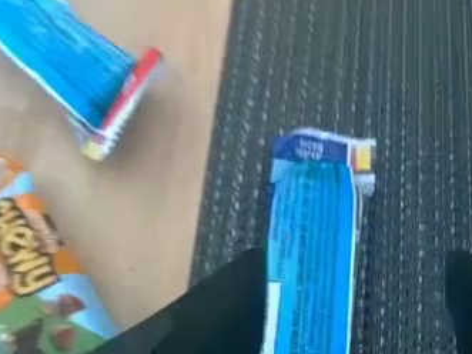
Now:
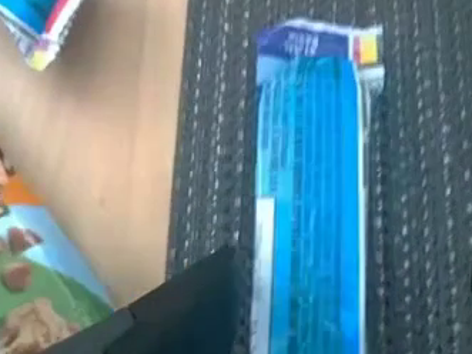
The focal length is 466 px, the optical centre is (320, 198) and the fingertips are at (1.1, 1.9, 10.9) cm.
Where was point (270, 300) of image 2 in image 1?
out of view
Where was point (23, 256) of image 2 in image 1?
[69, 319]
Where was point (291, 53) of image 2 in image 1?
[301, 157]
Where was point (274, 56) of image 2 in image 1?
[287, 159]
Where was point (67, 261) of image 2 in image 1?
[103, 325]
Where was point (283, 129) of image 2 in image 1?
[290, 222]
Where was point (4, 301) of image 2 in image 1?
out of view
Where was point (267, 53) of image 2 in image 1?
[281, 157]
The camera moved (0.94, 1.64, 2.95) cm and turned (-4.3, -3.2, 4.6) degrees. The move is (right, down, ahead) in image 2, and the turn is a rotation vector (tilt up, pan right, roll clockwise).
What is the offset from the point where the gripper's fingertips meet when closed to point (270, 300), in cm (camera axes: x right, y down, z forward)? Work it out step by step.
Match in image 1: out of view, so can't triangulate
Depth by eye: about 11.4 cm
Right of the camera = (x - centre x) * depth / focal length = (270 - 320) * 11.4 / 466 = -1.2 cm
Down from the camera = (y - centre y) * depth / focal length = (300 - 198) * 11.4 / 466 = 2.5 cm
Offset = (right, down, depth) - fingertips = (-1.2, 2.5, 11.4) - (1.1, 1.9, 10.9) = (-2.3, 0.6, 0.5) cm
Between the fingers? maybe
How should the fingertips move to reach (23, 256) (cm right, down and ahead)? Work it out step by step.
Match in image 1: (69, 319)
Lens distortion: small
Corrected for the turn = (69, 319) rotated by (4.3, 3.2, -4.6) degrees = (114, 297)
Parallax in x = 114 - 23 = 91 px
Pixels from centre = 114 - 320 = -206 px
Depth = (focal length * move right - pixels from centre * move ahead) / parallax = (466 * 0.94 - (-206) * 2.95) / 91 = (438.04 - (-607.7)) / 91 = 1045.74 / 91 = 11.5 cm
Right of the camera = (x - centre x) * depth / focal length = (23 - 320) * 11.5 / 466 = -7.3 cm
Down from the camera = (y - centre y) * depth / focal length = (256 - 198) * 11.5 / 466 = 1.4 cm
Offset = (right, down, depth) - fingertips = (-7.3, 1.4, 11.5) - (1.1, 1.9, 10.9) = (-8.4, -0.5, 0.6) cm
Between the fingers? no
